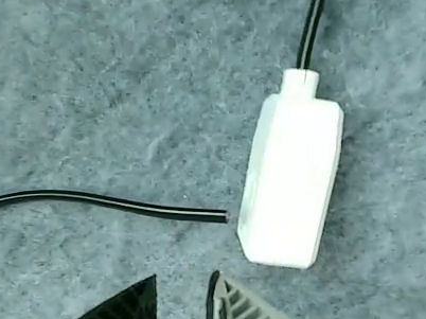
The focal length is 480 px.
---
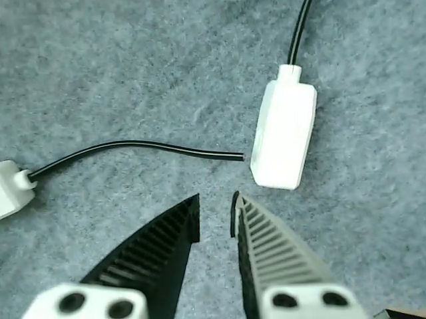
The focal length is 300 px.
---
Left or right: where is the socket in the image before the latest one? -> Right
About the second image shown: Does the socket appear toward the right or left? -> Right
